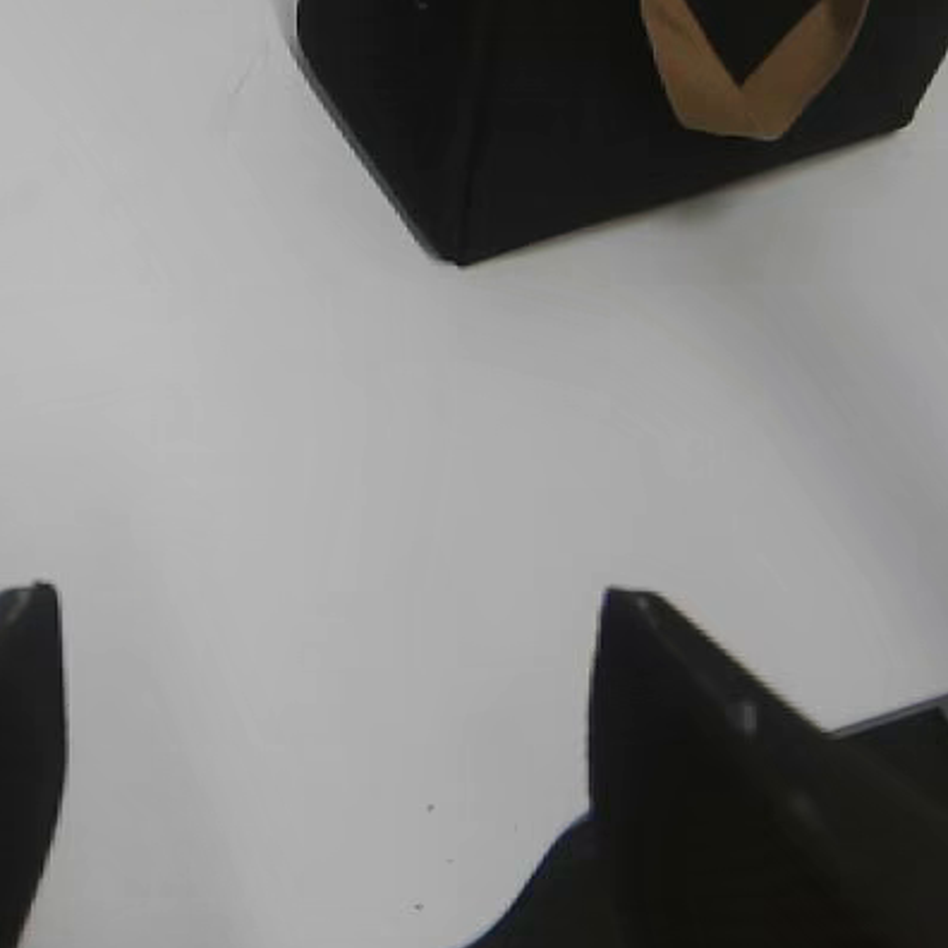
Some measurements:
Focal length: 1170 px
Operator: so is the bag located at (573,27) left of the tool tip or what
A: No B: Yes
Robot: A
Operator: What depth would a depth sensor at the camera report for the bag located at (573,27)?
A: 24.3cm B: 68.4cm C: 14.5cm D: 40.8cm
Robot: D
